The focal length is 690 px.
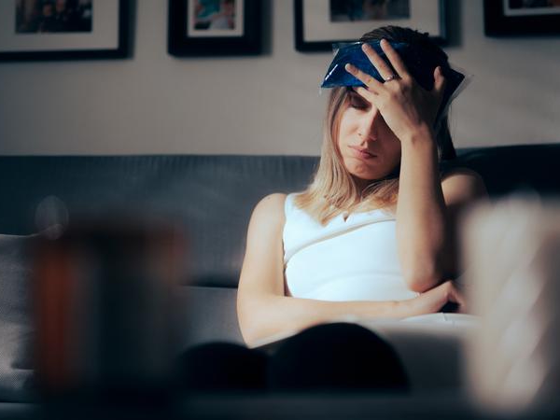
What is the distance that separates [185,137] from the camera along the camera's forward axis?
80.5 inches

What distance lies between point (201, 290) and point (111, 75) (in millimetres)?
776

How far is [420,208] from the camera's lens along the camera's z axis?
1.19 metres

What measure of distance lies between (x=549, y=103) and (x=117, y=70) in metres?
1.25

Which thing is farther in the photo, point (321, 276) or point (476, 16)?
point (476, 16)

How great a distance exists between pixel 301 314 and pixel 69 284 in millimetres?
867

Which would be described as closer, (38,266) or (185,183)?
(38,266)

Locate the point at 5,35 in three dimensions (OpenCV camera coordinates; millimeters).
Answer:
(-820, -519, 2100)

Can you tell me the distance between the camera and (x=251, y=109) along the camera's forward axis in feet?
6.61

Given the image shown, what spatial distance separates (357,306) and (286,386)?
496 mm

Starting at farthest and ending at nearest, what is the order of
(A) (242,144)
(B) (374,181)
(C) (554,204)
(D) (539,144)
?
(A) (242,144)
(D) (539,144)
(B) (374,181)
(C) (554,204)

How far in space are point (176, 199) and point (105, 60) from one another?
0.59 meters

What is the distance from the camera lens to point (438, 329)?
820mm

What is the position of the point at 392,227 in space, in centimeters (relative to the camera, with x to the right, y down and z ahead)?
(21, 3, 128)

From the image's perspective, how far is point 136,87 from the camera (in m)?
2.06

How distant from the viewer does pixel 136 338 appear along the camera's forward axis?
33 cm

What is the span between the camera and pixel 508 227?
1.06 feet

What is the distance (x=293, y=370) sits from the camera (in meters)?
0.68

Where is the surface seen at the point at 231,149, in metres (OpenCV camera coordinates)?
(-0.14, -0.18, 2.03)

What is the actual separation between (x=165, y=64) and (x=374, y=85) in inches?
35.8

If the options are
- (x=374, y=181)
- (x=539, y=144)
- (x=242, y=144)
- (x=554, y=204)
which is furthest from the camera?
(x=242, y=144)

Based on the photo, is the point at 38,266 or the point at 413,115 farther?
the point at 413,115

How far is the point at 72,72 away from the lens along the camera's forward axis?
209 cm
